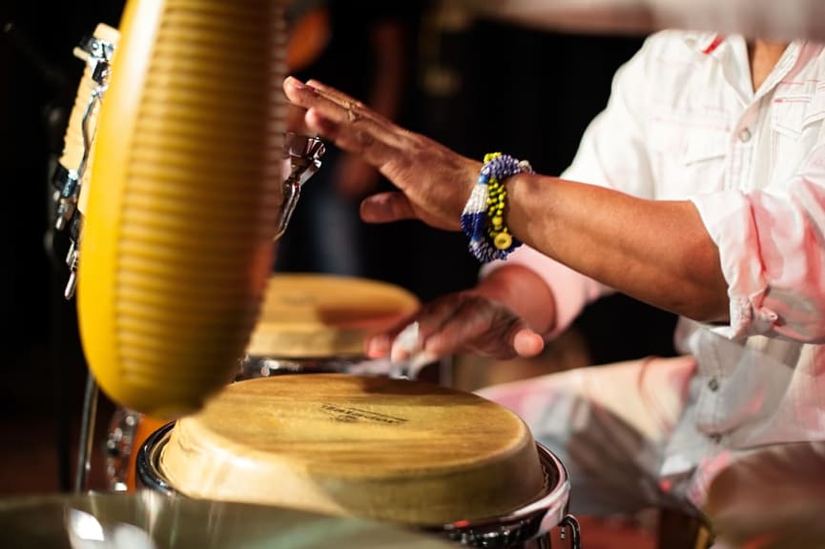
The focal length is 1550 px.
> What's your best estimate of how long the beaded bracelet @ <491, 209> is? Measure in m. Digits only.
0.09
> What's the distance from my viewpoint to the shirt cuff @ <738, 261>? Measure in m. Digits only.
1.20
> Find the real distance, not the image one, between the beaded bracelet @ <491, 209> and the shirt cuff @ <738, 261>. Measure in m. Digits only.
0.19
